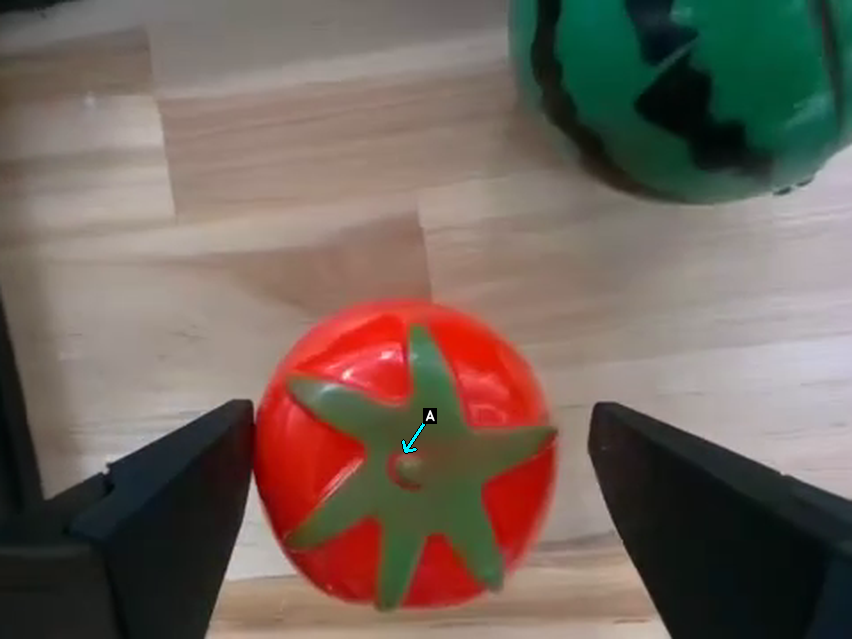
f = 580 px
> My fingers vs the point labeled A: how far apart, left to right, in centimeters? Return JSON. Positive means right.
{"right_cm": -0.5}
